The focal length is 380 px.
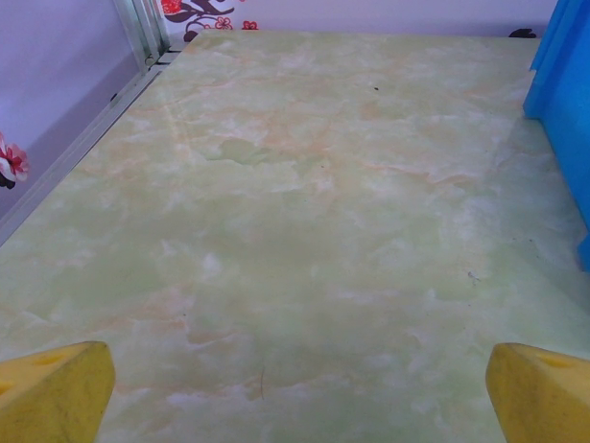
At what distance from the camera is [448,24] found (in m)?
0.381

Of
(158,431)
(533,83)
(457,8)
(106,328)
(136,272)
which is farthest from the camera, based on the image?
(457,8)

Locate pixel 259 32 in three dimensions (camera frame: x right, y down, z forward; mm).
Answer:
(-39, -209, 413)

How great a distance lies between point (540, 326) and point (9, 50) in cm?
40.3

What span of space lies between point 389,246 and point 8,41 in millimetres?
329

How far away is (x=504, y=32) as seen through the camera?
1.234 ft

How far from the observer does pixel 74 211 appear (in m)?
0.241

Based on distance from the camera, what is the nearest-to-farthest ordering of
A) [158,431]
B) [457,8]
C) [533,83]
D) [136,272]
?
[158,431], [136,272], [533,83], [457,8]

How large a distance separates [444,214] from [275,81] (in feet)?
0.648

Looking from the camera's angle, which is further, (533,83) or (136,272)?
(533,83)

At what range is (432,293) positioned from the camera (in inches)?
7.31

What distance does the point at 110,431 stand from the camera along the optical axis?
0.500 ft

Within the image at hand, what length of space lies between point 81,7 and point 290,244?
0.332 meters

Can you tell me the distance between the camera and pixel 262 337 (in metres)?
0.176

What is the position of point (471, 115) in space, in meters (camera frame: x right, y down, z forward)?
(0.134, -0.081, 0.284)

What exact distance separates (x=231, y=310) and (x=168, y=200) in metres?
0.094

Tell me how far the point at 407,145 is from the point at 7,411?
253 millimetres

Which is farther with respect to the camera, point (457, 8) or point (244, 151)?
point (457, 8)

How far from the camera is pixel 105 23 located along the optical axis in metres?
0.389

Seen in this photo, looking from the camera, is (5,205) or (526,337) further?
(5,205)

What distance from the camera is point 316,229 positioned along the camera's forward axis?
218 mm

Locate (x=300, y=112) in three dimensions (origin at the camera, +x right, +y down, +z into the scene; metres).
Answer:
(0.005, -0.087, 0.300)

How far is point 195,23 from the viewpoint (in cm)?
43.3
